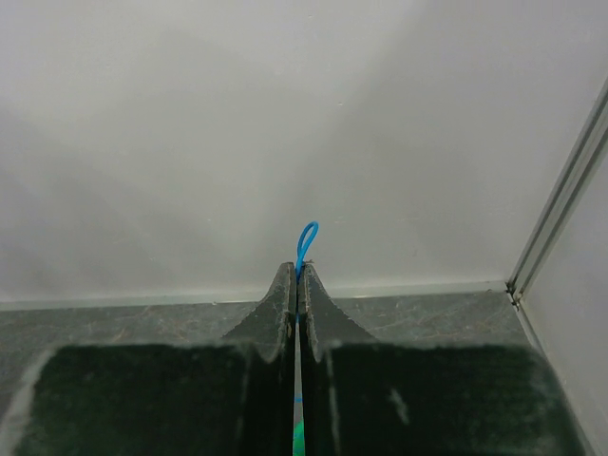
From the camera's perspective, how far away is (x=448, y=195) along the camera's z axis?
0.61 meters

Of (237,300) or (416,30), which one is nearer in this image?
(416,30)

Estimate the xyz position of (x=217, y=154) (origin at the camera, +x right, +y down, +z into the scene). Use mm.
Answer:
(-130, -113, 565)

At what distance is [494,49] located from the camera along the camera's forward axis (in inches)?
17.98

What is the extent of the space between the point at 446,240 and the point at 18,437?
717mm

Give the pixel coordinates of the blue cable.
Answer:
[302, 251]

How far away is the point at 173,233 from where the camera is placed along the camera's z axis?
0.68 m

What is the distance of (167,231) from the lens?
2.220ft

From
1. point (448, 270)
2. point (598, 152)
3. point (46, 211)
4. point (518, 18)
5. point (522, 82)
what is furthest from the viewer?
point (448, 270)

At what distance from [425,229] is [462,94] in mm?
249

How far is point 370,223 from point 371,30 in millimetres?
316

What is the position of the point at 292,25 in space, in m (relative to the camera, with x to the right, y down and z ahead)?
(-0.012, -0.243, 0.442)

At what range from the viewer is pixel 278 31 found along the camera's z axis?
0.45 m

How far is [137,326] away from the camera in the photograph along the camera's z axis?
0.74m

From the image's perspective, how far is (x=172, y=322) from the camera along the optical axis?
74.0 cm

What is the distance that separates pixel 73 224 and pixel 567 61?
803mm

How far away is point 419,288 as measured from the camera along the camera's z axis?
0.75m
